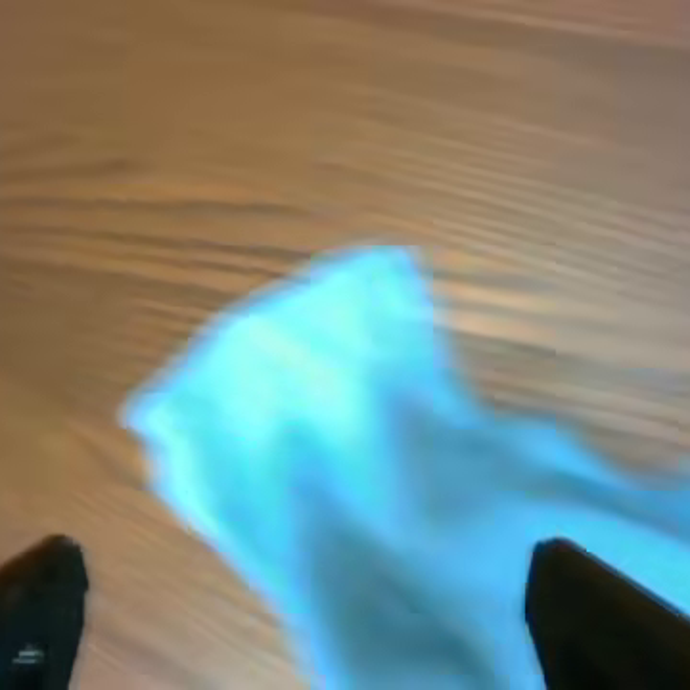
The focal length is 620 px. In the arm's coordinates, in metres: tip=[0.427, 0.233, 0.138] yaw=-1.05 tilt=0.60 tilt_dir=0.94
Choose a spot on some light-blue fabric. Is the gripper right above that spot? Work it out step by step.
Light-blue fabric: at (372, 491)
Going straight down, the gripper lands at: (410, 478)
Error right in the image ≈ -0.013 m
Error up in the image ≈ -0.005 m
Image right, in the arm's axes = (cos(yaw), sin(yaw)) = (cos(-1.05), sin(-1.05)) = (0.498, -0.867)
Image up, in the arm's axes = (-sin(yaw), cos(yaw)) = (0.867, 0.498)
Move = error right · image right + error up · image up = -0.013 · (0.498, -0.867) + (-0.005) · (0.867, 0.498) = (-0.011, 0.009) m
New position = tip + move = (0.427, 0.233) + (-0.011, 0.009) = (0.416, 0.242) m
Distance to move = √((-0.011)² + 0.009²) = 0.014 m
Lined up (within 0.02 m)? 0.014 < 0.02, so yes
